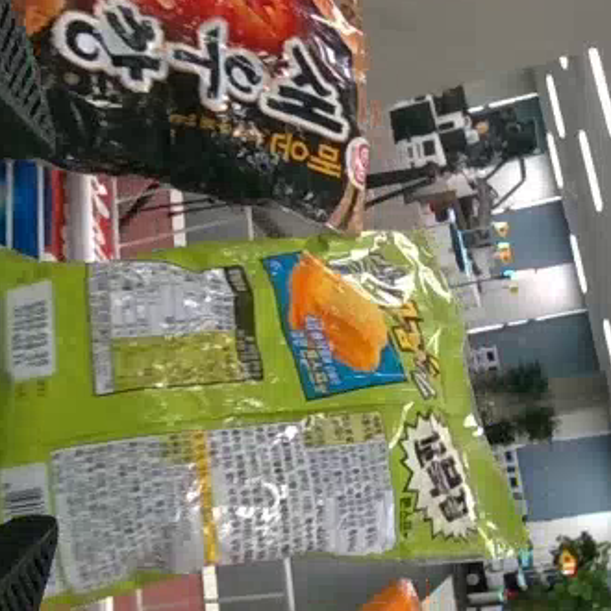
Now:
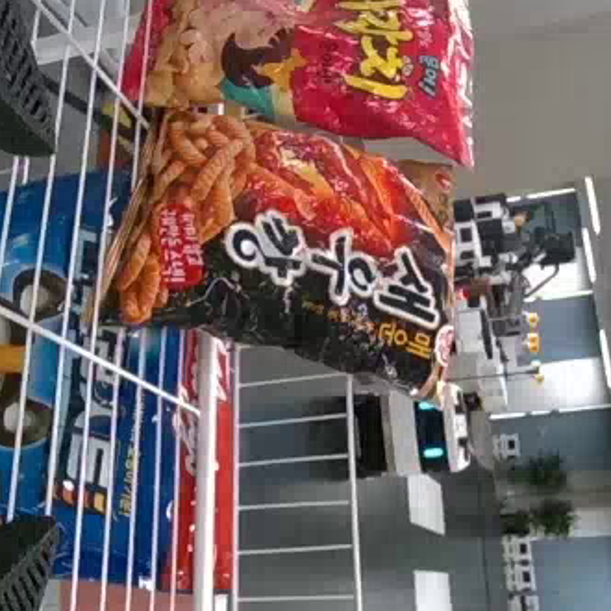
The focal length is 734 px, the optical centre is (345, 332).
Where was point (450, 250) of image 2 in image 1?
[362, 58]
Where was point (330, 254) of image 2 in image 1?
[199, 50]
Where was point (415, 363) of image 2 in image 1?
[321, 184]
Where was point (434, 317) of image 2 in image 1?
[341, 127]
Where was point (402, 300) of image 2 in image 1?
[298, 105]
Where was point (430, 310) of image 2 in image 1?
[336, 118]
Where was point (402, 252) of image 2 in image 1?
[293, 46]
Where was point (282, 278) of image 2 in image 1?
[136, 81]
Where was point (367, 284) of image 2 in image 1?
[251, 86]
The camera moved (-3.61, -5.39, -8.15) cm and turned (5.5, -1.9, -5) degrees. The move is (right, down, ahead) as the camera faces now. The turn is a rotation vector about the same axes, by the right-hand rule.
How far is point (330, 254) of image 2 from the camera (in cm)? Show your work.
Match in image 1: (199, 50)
Lens distortion: small
Without the rotation = (199, 50) rotated by (-5.5, 1.9, 5) degrees = (249, 119)
Disparity in y = 119 - 254 = -135 px
Pixels from centre = 119 - 332 = -213 px
Depth = (focal length × move down - pixels from centre × move ahead) / disparity = (734 × (-5.39) - (-213) × (-8.15)) / (-135) = (-3956.26 - 1735.95) / (-135) = -5692.21 / (-135) = 42.2 cm
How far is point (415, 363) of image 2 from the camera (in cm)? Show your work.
Match in image 1: (321, 184)
Lens distortion: small
Without the rotation = (321, 184) rotated by (-5.5, 1.9, 5) degrees = (355, 256)
Disparity in y = 256 - 363 = -107 px
Pixels from centre = 256 - 332 = -76 px
Depth = (focal length × move down - pixels from centre × move ahead) / disparity = (734 × (-5.39) - (-76) × (-8.15)) / (-107) = (-3956.26 - 619.4) / (-107) = -4575.66 / (-107) = 42.8 cm
